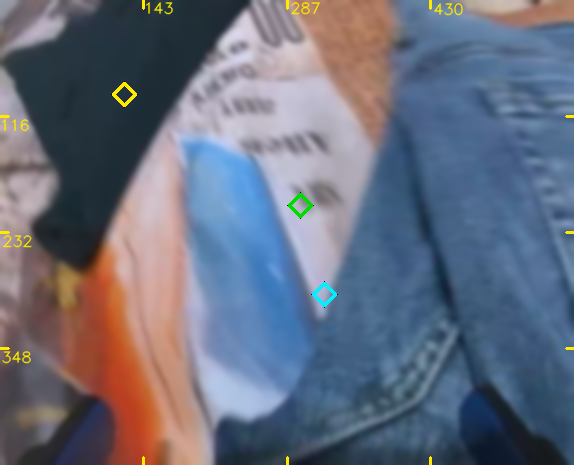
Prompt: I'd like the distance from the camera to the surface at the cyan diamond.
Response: 15.4 cm.

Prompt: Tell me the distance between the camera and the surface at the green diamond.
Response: That's 19.0 cm.

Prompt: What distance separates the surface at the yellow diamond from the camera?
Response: Depth: 32.4 cm.

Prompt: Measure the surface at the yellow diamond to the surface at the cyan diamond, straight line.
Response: approx 26.3 cm

